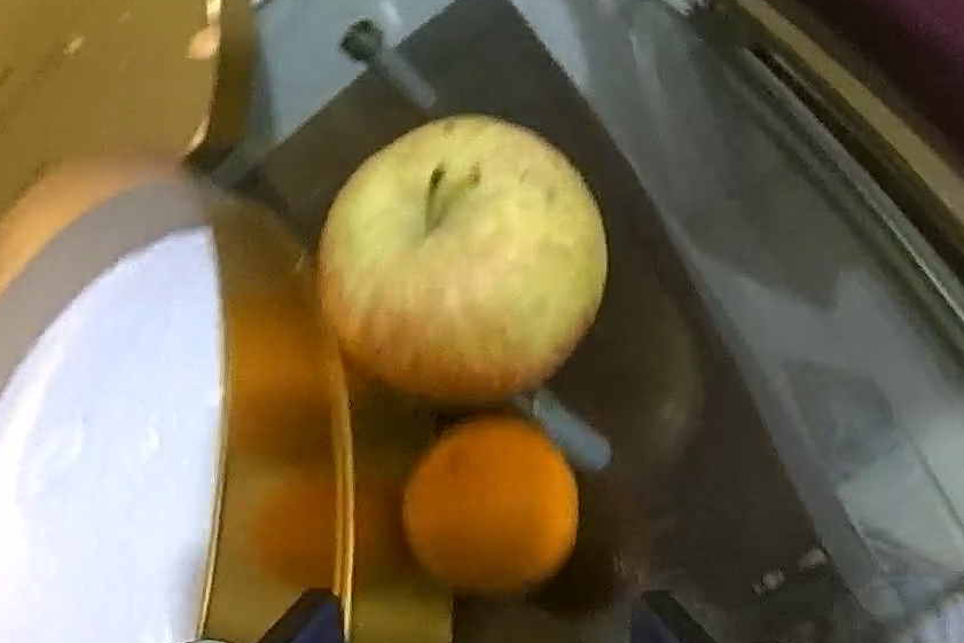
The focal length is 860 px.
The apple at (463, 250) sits 20.2 cm from the camera.
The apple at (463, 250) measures 7.5 cm across.
